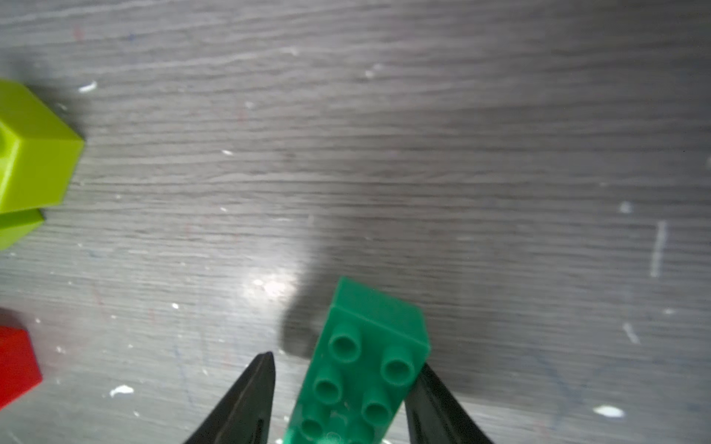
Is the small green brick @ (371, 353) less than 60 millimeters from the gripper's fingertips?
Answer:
yes
